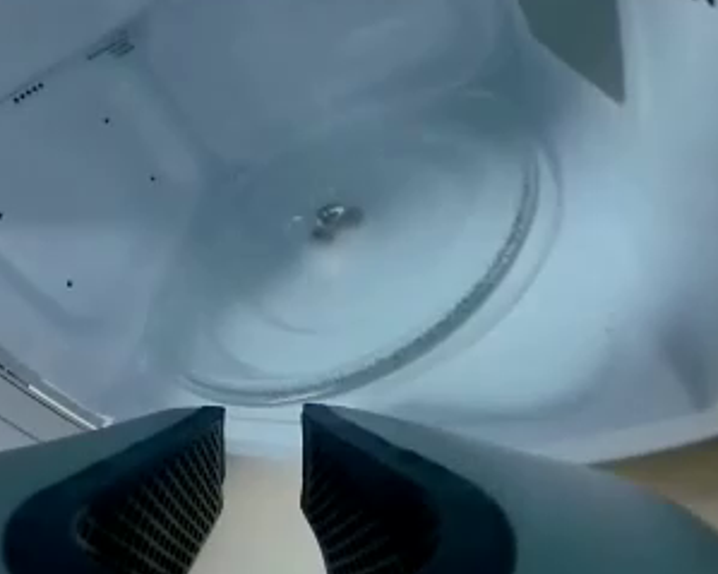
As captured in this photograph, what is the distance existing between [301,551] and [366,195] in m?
0.198

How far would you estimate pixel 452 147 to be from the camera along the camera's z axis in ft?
0.742

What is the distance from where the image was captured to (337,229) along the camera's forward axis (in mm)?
224

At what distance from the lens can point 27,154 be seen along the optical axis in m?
0.156

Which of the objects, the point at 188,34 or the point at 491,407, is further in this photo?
the point at 188,34

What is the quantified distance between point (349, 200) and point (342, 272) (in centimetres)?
5.5

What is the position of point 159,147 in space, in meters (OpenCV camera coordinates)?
(-0.177, -0.125, 0.276)

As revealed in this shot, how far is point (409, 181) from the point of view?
0.734 ft

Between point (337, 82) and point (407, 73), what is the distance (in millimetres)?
59

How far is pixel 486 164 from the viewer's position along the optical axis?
206 mm

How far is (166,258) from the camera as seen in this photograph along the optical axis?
266 mm

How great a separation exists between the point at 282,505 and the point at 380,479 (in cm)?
12.2

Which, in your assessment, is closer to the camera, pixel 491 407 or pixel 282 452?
pixel 491 407

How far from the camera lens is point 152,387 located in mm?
187

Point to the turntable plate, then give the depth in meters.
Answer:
[339, 250], 0.215 meters

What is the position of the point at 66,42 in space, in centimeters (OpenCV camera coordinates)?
(-18.3, -15.7, 15.0)

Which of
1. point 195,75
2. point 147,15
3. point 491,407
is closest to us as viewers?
point 491,407

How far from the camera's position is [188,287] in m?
0.245
